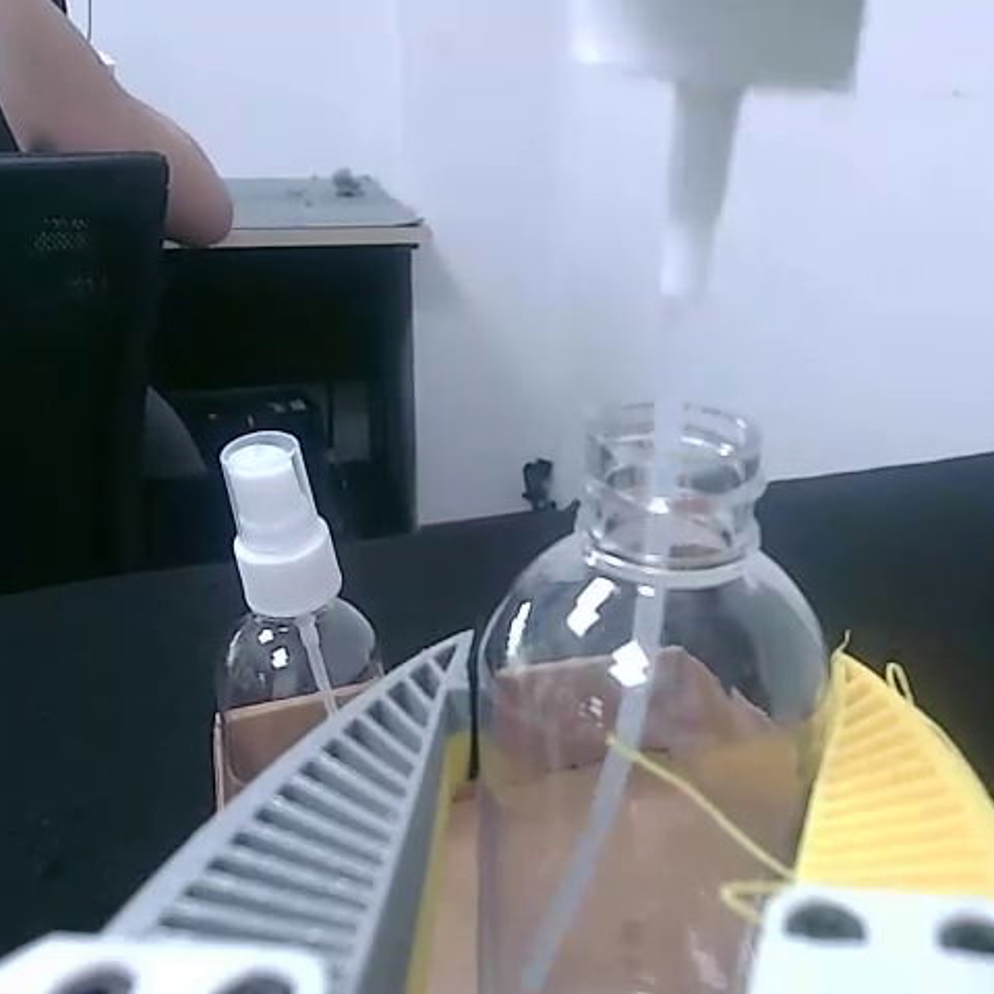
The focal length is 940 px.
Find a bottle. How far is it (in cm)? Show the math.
Location: (605, 864)
Endpoints: (477, 699), (825, 699)
Apparent size = 825 − 477 = 348 px
Physical size ≈ 4.2 cm
Depth = focal length × physical size / apparent size = 940 × 4.2 / 348 = 11.3 cm
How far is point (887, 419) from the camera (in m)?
0.992
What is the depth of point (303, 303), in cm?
168.5
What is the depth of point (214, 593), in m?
0.439
